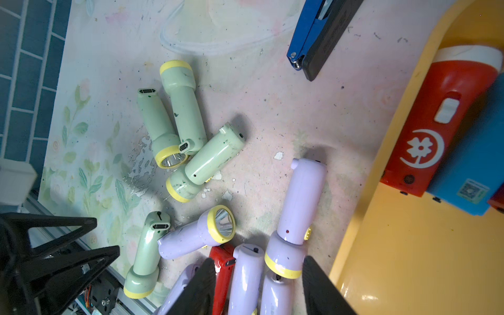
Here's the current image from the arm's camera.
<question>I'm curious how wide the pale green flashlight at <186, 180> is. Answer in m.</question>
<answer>0.034 metres</answer>
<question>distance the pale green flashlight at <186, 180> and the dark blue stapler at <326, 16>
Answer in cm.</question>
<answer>24.0 centimetres</answer>
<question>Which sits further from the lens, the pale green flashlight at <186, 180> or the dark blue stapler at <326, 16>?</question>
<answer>the pale green flashlight</answer>
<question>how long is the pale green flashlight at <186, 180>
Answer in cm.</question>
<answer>12.3 centimetres</answer>
